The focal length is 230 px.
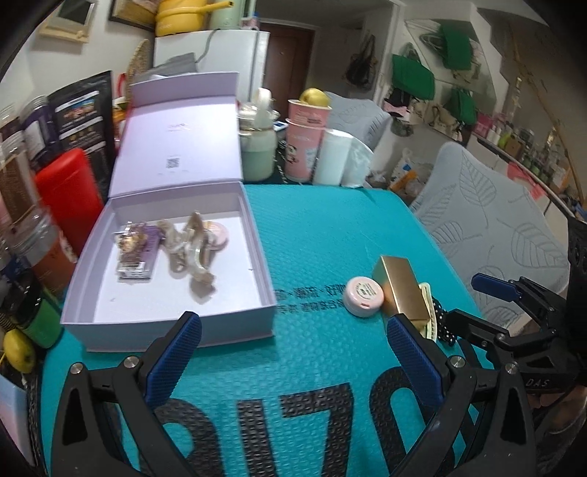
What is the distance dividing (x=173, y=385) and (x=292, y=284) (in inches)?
8.17

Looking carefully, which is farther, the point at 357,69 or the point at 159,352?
the point at 357,69

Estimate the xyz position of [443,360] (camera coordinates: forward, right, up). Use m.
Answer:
(0.065, 0.058, -0.043)

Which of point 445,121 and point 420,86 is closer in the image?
point 420,86

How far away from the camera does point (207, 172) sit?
313 mm

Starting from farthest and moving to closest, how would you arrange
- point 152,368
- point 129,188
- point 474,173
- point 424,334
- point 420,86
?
point 420,86 > point 474,173 > point 129,188 > point 424,334 > point 152,368

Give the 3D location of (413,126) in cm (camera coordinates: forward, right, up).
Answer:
(168.1, 114.9, 115.2)

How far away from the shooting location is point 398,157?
1.90 m

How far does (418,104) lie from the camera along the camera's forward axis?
145.7 centimetres

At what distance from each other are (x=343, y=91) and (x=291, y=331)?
8.897 feet

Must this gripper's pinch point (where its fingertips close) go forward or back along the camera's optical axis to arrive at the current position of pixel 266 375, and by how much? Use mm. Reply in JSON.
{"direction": "forward", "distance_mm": 57}

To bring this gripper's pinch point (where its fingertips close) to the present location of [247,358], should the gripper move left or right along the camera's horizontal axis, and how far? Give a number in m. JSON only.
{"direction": "left", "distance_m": 0.044}

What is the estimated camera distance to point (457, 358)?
62 mm

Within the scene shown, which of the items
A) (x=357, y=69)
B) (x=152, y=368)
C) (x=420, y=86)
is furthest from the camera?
(x=357, y=69)

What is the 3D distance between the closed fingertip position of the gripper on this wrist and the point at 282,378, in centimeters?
10.5

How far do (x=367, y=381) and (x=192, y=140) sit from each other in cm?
41.8

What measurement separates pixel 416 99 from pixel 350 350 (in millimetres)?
2101

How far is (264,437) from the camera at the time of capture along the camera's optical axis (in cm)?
14.2

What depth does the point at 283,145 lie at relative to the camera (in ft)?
2.02

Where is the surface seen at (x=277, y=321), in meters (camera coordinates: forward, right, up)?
(0.233, -0.016, -0.078)

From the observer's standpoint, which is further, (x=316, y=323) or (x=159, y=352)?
(x=316, y=323)

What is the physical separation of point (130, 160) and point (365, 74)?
2157 mm

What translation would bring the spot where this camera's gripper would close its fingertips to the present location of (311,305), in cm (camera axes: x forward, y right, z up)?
(12.3, 2.3, -3.1)

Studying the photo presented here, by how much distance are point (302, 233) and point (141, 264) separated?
0.23 metres

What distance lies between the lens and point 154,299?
222mm

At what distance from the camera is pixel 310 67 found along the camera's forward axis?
2754 millimetres

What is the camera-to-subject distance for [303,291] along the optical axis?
26.7 centimetres
